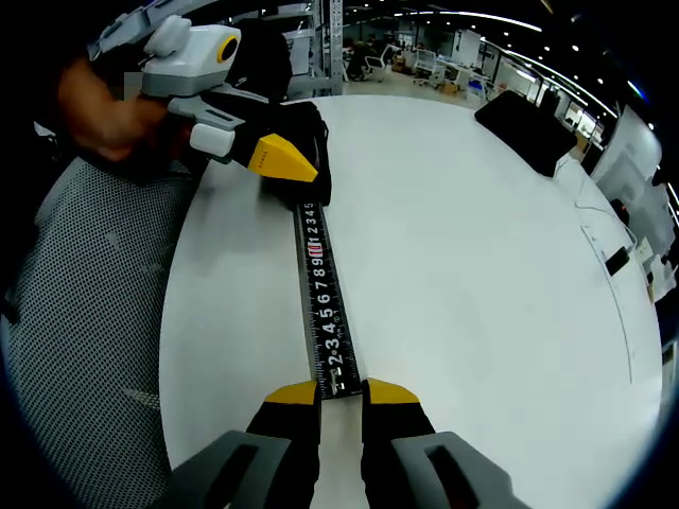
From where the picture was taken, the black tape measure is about 0.12 metres away.
